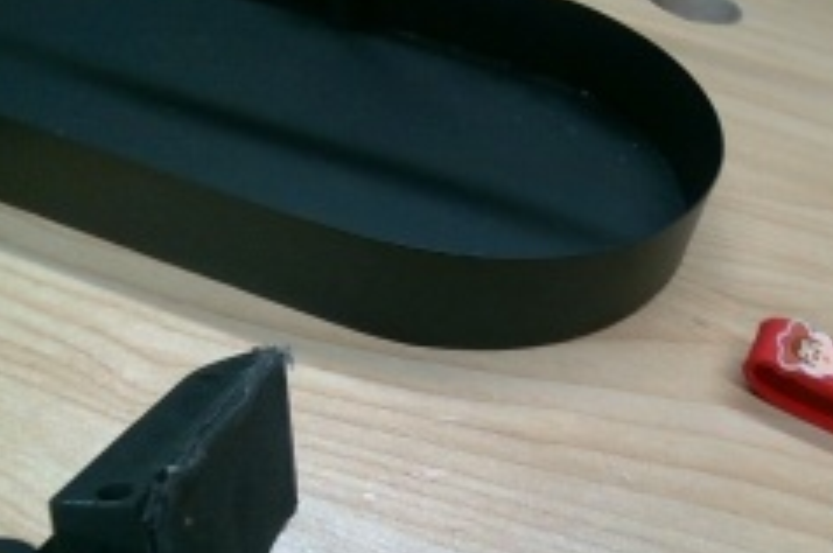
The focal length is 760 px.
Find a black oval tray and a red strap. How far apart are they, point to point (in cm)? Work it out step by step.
Black oval tray: at (355, 127), depth: about 24.3 cm
Red strap: at (803, 365), depth: about 18.4 cm
Gap in the image plane: about 14.2 cm
Depth gap = 24.3 - 18.4 = 5.9 cm
Distance = sqrt(gap in the image plane^2 + depth gap^2) = sqrt(14.2^2 + 5.9^2) = 15.4 cm
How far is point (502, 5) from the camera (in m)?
0.27
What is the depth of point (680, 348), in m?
0.20
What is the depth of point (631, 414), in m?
0.18
